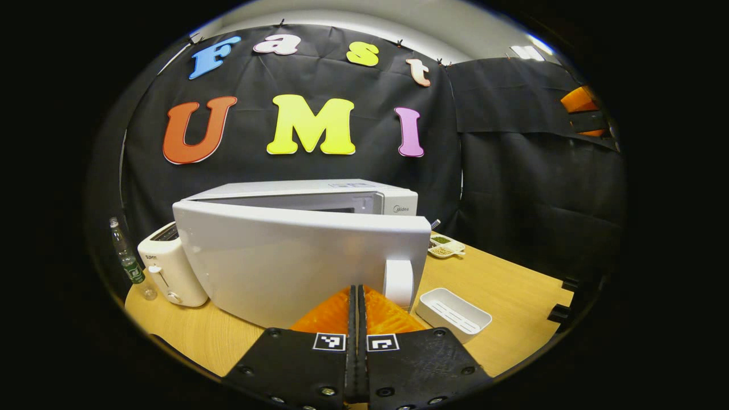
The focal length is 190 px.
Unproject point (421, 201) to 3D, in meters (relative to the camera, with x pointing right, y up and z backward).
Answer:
(0.285, 0.023, -0.873)

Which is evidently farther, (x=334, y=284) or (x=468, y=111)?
(x=468, y=111)

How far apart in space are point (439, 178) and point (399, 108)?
0.456m

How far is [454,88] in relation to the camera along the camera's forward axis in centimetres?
85.2

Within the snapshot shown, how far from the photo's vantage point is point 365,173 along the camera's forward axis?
72.6 cm

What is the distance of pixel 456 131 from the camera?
0.902m

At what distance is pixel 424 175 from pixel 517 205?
0.583 meters

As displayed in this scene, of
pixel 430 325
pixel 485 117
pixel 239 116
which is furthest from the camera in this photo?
pixel 485 117

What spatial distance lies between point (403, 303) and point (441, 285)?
322 mm

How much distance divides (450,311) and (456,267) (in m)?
0.214

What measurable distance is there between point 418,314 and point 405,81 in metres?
1.089

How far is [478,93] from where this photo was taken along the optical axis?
76.5 cm

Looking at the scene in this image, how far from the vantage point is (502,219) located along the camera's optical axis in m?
0.832

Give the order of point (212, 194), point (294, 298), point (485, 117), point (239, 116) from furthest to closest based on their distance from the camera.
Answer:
point (485, 117)
point (239, 116)
point (212, 194)
point (294, 298)

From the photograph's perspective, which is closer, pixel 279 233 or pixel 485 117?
pixel 279 233

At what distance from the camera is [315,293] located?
147mm

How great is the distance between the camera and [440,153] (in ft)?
2.885

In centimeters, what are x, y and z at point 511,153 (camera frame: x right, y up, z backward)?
(80.5, 32.7, -71.7)

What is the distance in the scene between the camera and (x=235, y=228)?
0.129 meters

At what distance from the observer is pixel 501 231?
33.13 inches

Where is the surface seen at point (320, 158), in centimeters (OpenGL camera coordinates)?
(-16.3, 19.7, -64.1)

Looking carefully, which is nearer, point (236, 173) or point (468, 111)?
point (236, 173)
